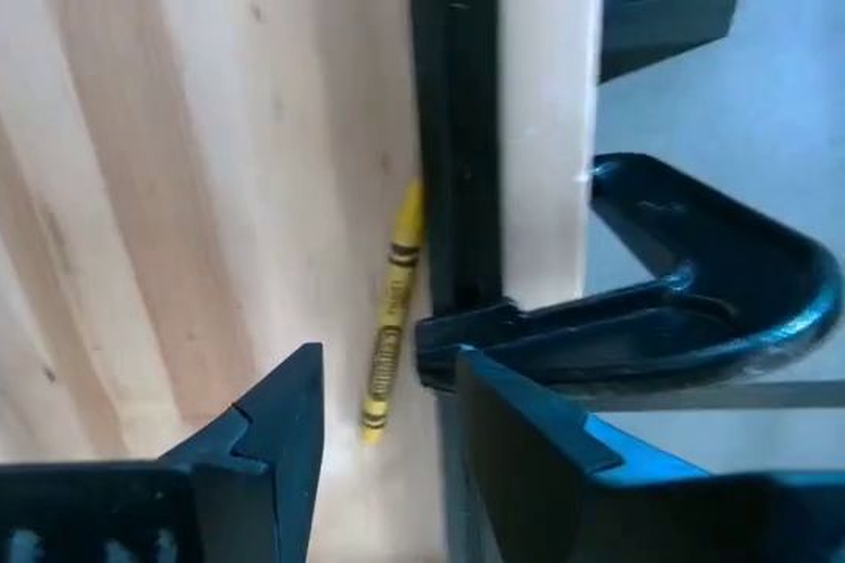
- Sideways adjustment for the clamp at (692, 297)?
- 6.9 cm to the right
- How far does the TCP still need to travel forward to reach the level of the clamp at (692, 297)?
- 1.4 cm
